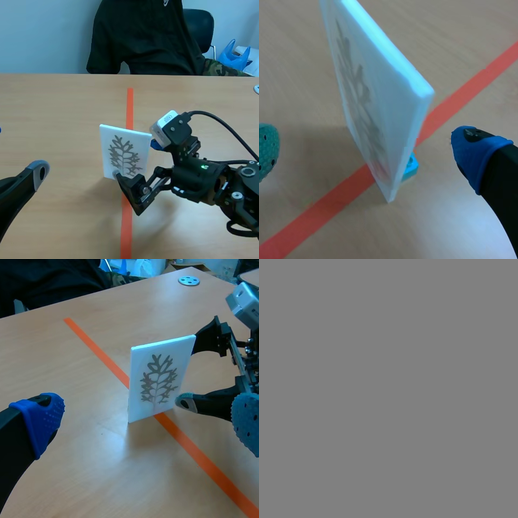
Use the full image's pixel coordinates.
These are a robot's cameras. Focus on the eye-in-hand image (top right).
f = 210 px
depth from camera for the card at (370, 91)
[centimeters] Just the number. 9.5
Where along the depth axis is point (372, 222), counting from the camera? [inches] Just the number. 7.1
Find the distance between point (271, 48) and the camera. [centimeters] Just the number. 29.8
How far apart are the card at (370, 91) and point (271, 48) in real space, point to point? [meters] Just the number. 0.278
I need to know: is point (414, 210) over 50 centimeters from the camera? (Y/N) N
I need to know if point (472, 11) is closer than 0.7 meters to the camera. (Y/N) Y
